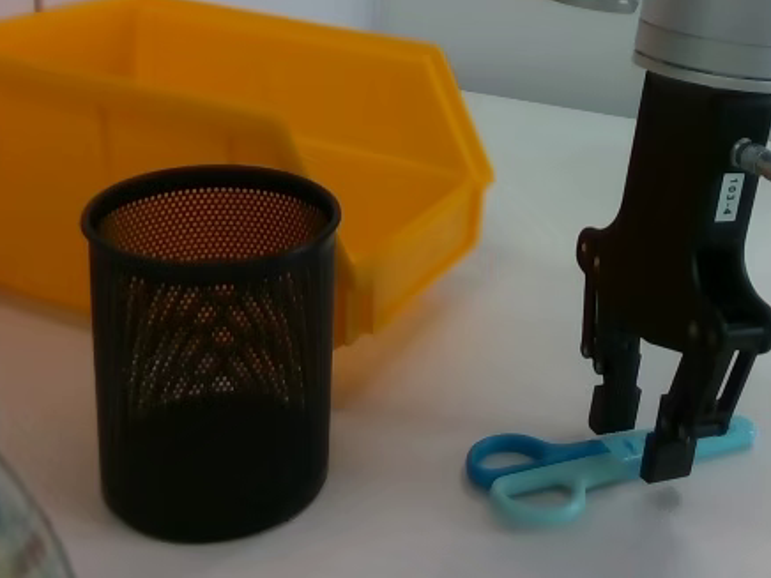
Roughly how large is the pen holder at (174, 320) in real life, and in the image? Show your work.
Actual size ≈ 12.9 cm
Edges: (211, 167), (211, 541)
Size in pixels = 541 - 167 = 374 px
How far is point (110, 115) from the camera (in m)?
0.435
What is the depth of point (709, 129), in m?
0.330
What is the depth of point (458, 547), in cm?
36.6
